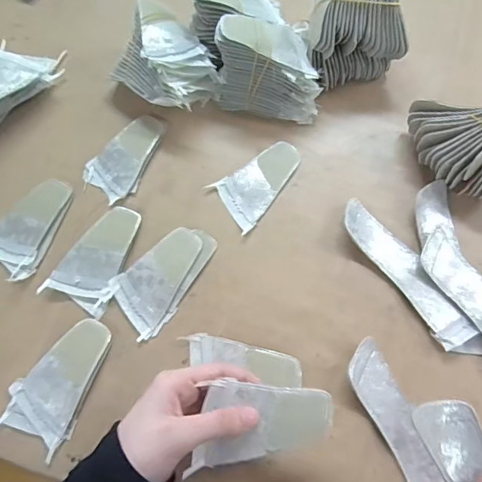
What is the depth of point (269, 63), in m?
0.417
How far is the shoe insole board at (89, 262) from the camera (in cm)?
42.2
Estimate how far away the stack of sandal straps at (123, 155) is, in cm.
46.4
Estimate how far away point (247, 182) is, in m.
0.448
